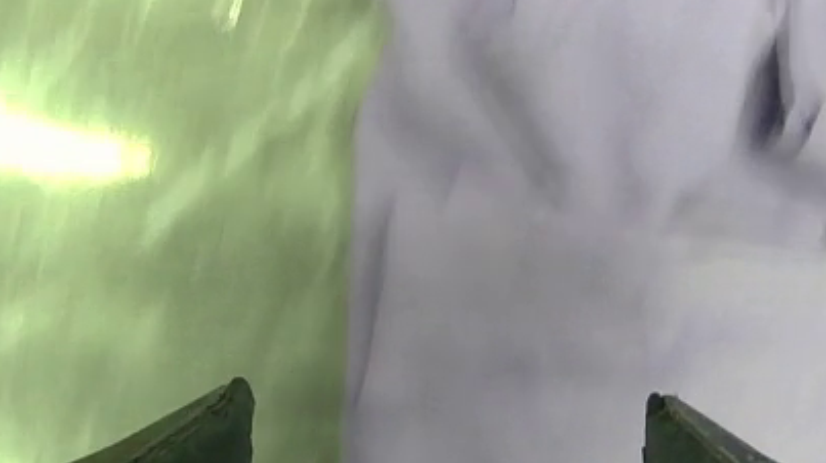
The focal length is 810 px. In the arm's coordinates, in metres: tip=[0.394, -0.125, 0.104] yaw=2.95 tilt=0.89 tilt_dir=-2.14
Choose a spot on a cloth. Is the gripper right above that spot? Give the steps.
Cloth: at (724, 93)
Going straight down, the gripper lands at: (331, 351)
Offset right in the picture: about 0.135 m
Offset up in the picture: about 0.085 m
Picture right, in the arm's axes = (cos(yaw), sin(yaw)) = (cos(2.95), sin(2.95)) = (-0.982, 0.190)
Picture up, in the arm's axes = (-sin(yaw), cos(yaw)) = (-0.190, -0.982)
Move = offset right * picture right + offset up * picture up = 0.135 * (-0.982, 0.190) + 0.085 * (-0.190, -0.982) = (-0.149, -0.058) m
Goal = tip + move = (0.394, -0.125) + (-0.149, -0.058) = (0.245, -0.183) m
Length of the move = sqrt((-0.149)^2 + (-0.058)^2) = 0.160 m
Lined up (within 0.02 m)? 0.160 >= 0.02, so no
